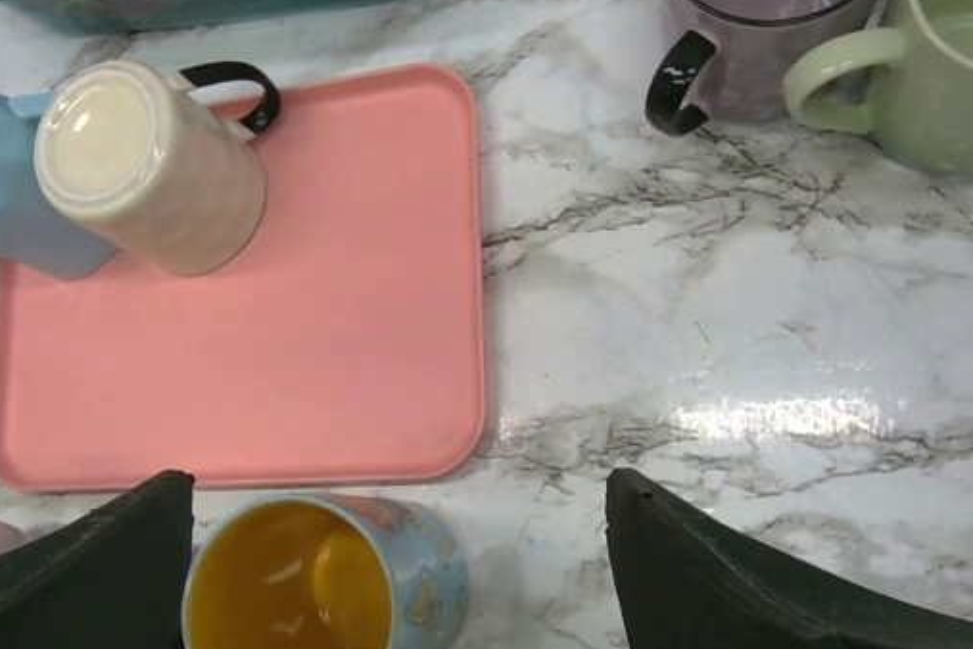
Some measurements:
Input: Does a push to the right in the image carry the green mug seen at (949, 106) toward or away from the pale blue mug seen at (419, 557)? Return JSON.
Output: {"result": "away from"}
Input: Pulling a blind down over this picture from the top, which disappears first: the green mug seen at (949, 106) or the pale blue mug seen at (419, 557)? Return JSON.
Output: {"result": "the green mug"}
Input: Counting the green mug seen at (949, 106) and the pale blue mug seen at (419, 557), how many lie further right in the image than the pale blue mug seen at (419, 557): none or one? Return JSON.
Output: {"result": "one"}
